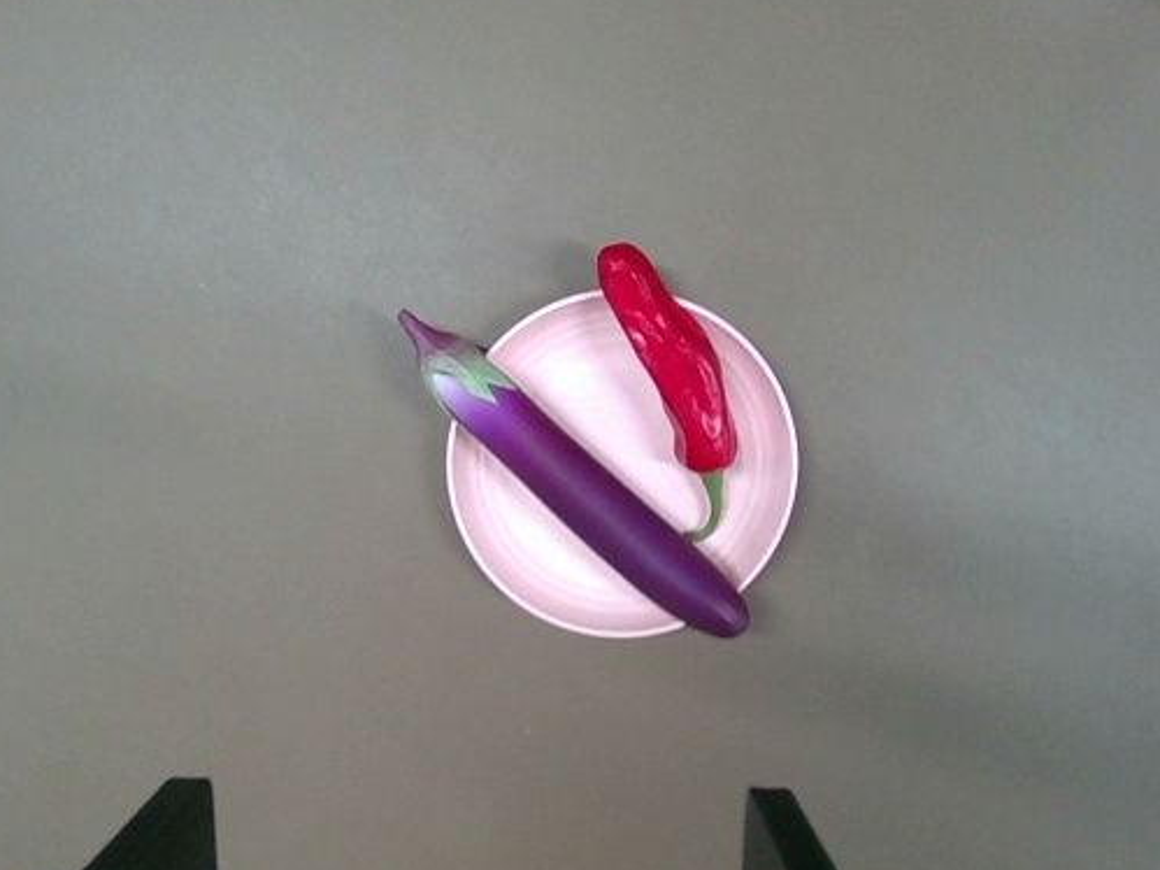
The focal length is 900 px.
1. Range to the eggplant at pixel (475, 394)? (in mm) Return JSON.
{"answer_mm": 474}
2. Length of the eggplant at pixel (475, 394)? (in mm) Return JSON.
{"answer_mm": 246}
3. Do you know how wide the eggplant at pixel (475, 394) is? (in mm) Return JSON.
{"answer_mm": 34}
